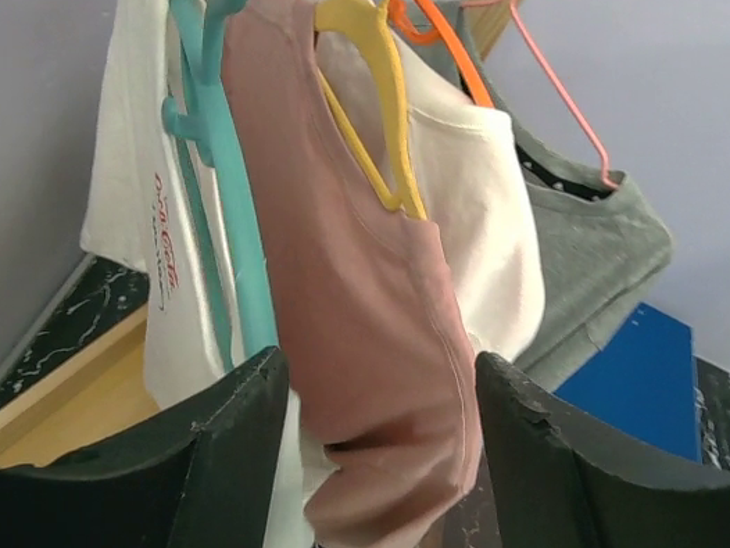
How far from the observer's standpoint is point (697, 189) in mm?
764

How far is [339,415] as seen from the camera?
379 millimetres

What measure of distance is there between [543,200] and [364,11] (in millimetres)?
209

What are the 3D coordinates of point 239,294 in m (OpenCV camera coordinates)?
(-0.039, 0.007, 0.169)

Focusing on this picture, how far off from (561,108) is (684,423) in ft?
1.727

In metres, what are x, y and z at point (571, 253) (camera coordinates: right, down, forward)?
(0.164, -0.017, 0.424)

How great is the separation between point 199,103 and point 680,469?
0.600ft

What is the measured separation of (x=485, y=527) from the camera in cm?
65.6

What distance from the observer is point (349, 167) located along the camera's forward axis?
325 millimetres

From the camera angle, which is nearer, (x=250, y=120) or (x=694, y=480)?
(x=694, y=480)

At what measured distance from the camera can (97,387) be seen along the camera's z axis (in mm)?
595

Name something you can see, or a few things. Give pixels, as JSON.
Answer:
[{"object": "pink t-shirt", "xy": [362, 332]}, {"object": "yellow hanger", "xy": [393, 93]}]

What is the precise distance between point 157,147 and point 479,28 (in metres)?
0.376

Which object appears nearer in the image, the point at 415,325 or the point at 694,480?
the point at 694,480

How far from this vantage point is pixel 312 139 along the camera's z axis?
0.348 metres

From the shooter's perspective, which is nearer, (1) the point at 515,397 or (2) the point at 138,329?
(1) the point at 515,397

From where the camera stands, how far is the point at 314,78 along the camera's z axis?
0.334m

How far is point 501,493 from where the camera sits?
0.367ft
